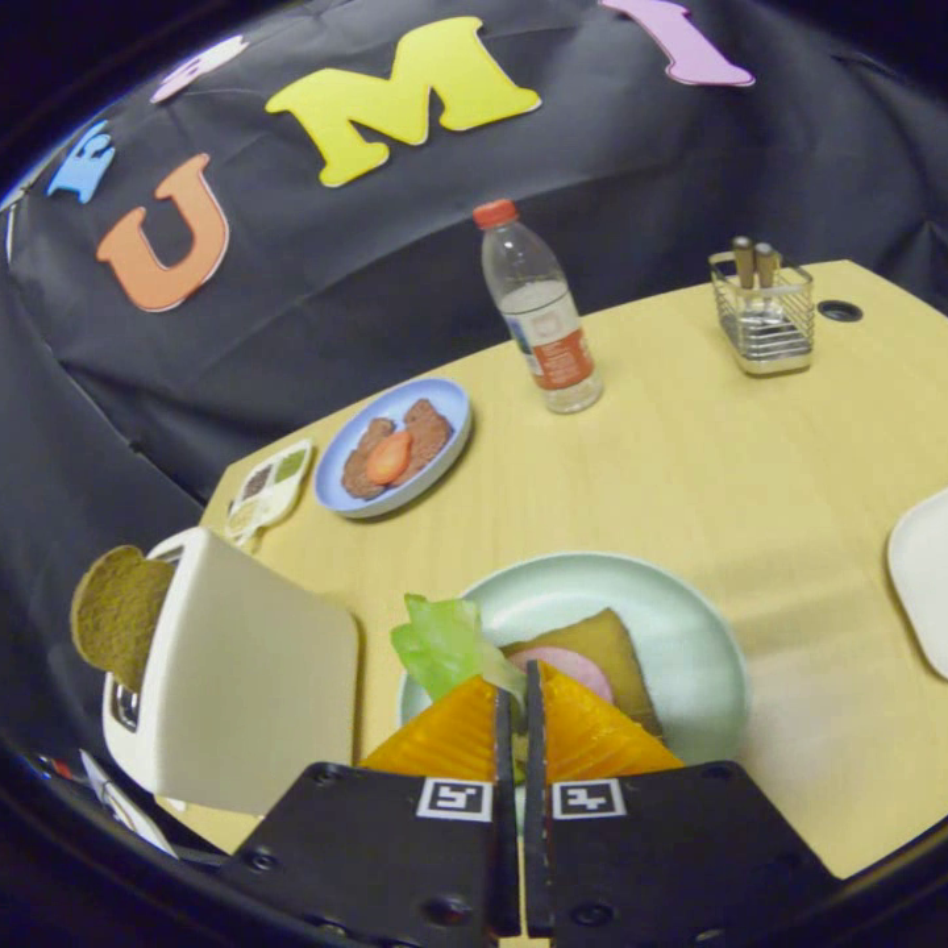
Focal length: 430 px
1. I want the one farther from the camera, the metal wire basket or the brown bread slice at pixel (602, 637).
The metal wire basket, it's more distant.
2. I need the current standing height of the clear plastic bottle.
It stands 21.5 cm high.
